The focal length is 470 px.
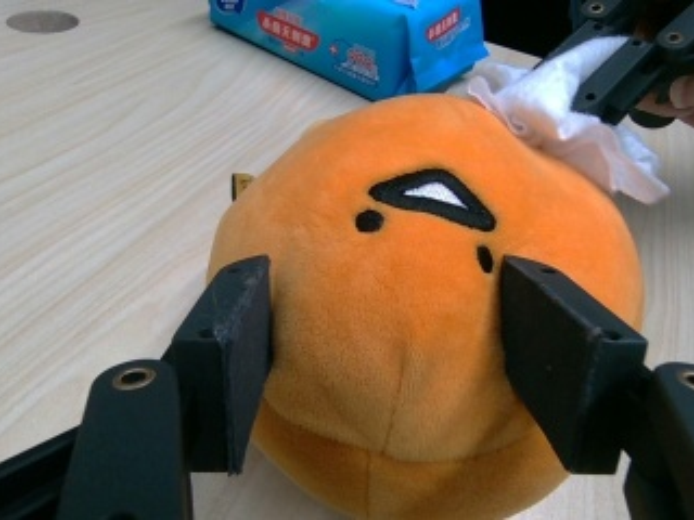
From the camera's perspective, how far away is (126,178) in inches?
9.50

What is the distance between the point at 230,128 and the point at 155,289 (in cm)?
13.2

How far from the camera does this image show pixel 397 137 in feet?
0.355

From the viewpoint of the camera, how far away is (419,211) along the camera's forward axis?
96 mm

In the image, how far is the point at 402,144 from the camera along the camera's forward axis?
0.349 feet

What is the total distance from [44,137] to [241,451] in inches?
10.12

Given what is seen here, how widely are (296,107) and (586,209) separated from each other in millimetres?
243

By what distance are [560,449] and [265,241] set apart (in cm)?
6.9

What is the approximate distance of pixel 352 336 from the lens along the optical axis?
0.290ft

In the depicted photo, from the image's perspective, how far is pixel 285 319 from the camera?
0.305 ft

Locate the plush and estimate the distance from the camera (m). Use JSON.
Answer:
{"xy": [404, 293], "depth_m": 0.104}

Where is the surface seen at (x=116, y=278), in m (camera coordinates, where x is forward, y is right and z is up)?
(0.195, -0.097, -0.008)

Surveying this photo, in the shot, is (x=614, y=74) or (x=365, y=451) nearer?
(x=365, y=451)

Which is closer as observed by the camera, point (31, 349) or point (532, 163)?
point (532, 163)

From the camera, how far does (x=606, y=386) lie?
69 millimetres

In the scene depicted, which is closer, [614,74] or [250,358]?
[250,358]

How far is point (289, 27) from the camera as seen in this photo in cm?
34.6

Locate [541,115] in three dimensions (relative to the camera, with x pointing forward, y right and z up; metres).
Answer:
(0.143, 0.059, 0.044)
